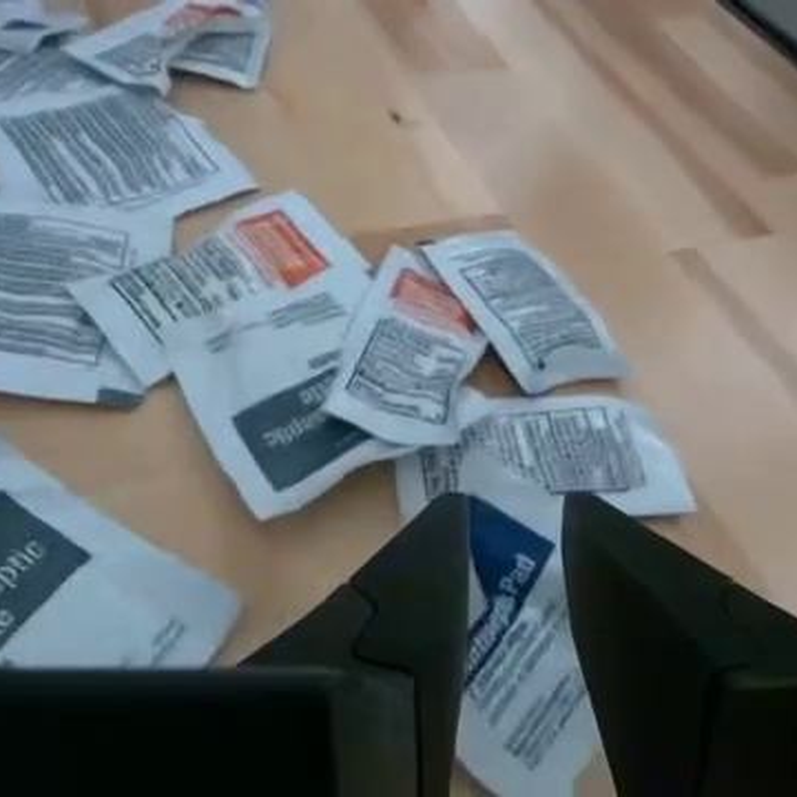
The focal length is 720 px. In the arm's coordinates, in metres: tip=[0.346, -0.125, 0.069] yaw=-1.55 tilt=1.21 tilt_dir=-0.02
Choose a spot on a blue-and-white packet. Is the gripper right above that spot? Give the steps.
Blue-and-white packet: at (494, 620)
Where the gripper would land: (501, 610)
Error right in the picture ≈ -0.001 m
Error up in the picture ≈ -0.002 m
Picture right, in the arm's axes = (cos(yaw), sin(yaw)) = (cos(-1.55), sin(-1.55)) = (0.021, -1.000)
Picture up, in the arm's axes = (-sin(yaw), cos(yaw)) = (1.000, 0.021)
Move = error right × picture right + error up × picture up = -0.001 × (0.021, -1.000) + (-0.002) × (1.000, 0.021) = (-0.002, 0.001) m
Target = tip + move = (0.346, -0.125) + (-0.002, 0.001) = (0.344, -0.124) m
Distance to move = √((-0.002)² + 0.001²) = 0.002 m
Lined up (within 0.02 m)? 0.002 < 0.02, so yes
